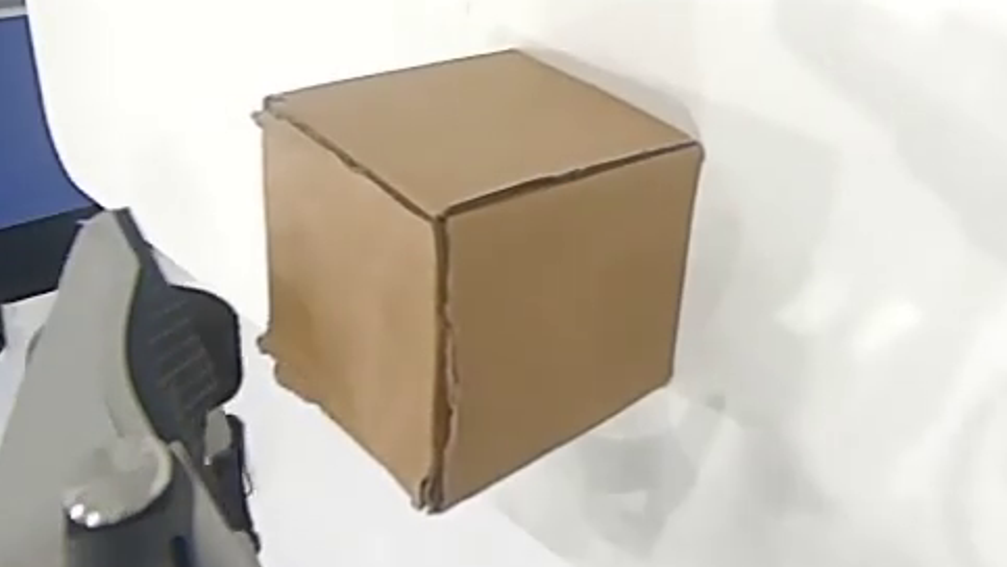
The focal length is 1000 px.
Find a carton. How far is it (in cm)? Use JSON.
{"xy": [474, 263], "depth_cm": 21.3}
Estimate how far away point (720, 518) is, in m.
0.28
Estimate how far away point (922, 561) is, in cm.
23.9
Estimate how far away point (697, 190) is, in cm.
26.3
